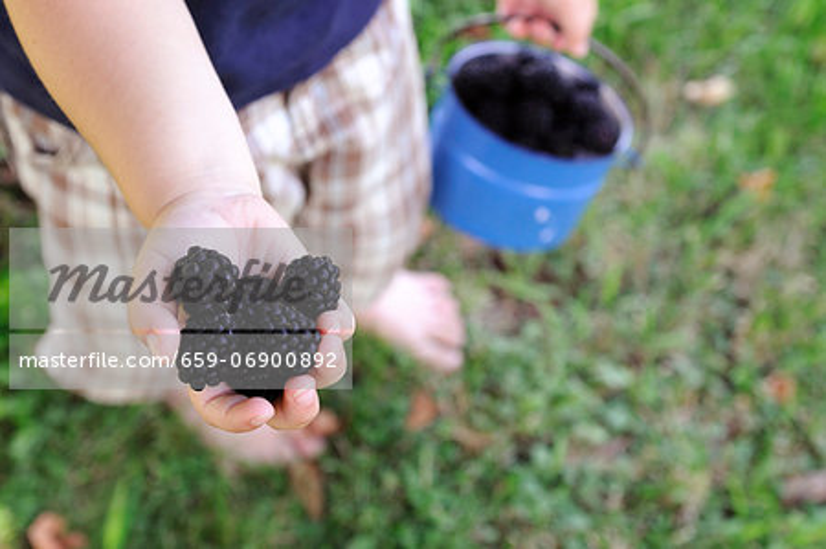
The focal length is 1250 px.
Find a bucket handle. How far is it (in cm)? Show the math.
Position in the image: (595, 48)
Edges: (454, 26), (648, 107)
Apparent size = √((648 - 454)² + (107 - 26)²) = 210 px
True size ≈ 13.0 cm
Distance from the camera = focal length · true size / apparent size = 1250 · 13.0 / 210 = 77.4 cm
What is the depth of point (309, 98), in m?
0.592
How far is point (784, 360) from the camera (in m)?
0.784
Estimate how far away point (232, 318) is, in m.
0.492
